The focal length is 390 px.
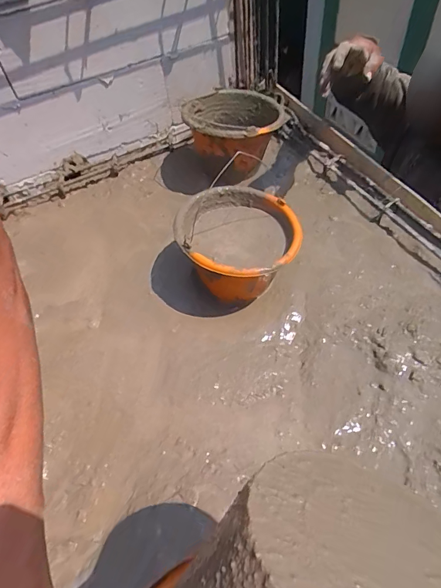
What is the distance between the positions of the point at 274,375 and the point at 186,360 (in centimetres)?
17.2

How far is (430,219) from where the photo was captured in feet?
2.984

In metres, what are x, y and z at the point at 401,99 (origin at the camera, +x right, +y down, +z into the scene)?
(0.490, -0.527, 1.057)

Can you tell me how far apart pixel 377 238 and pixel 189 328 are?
506 millimetres

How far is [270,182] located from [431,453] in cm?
77.1

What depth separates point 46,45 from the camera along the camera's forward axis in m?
0.914

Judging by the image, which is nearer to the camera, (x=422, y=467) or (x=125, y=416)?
(x=422, y=467)

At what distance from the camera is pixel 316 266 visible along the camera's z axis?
0.880 metres

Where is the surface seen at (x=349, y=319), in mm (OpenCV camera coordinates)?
(261, 52, 791)

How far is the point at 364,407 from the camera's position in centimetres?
68.8

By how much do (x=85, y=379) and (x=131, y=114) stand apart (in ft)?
2.485

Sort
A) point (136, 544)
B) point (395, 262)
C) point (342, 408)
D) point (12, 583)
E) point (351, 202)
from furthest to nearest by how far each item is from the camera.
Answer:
1. point (351, 202)
2. point (395, 262)
3. point (342, 408)
4. point (136, 544)
5. point (12, 583)

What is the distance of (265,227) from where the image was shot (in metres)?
0.824

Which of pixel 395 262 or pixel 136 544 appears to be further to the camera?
pixel 395 262

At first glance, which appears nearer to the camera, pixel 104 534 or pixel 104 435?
pixel 104 534

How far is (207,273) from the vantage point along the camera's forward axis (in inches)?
32.74

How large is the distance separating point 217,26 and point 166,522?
1.169 meters

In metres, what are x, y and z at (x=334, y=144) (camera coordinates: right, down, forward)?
(0.322, -0.423, 1.103)

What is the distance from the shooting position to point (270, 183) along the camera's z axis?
3.622 ft

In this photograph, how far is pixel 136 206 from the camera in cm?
107.8

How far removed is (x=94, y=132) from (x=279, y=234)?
2.115ft

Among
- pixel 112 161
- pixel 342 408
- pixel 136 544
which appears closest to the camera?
pixel 136 544

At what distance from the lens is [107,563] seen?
55.2cm
